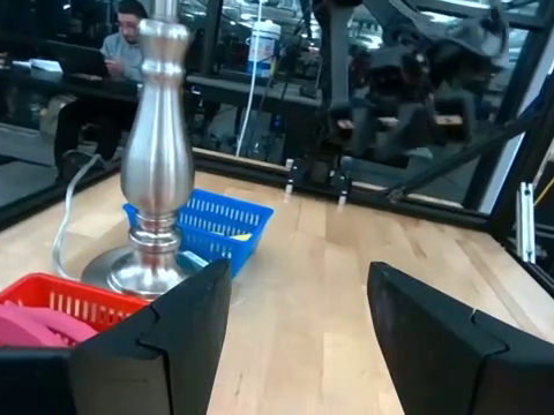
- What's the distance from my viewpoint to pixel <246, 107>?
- 114.6cm.
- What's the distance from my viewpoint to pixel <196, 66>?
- 123.0cm.
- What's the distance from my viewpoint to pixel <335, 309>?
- 41.1cm.
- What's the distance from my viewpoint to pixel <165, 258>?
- 32.6cm.
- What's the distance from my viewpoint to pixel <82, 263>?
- 39.4cm.
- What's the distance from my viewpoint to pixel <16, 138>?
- 316.8cm.
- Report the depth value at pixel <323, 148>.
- 74.0cm.
